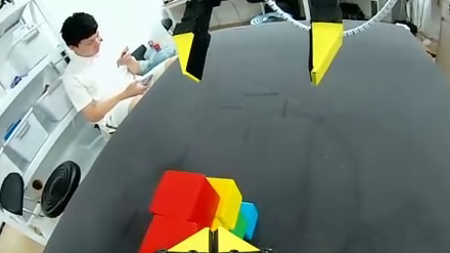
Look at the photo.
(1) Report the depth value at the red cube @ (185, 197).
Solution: 12.2 cm.
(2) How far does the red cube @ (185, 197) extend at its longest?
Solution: 4.0 cm.
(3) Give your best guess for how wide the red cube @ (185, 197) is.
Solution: 2.8 cm.
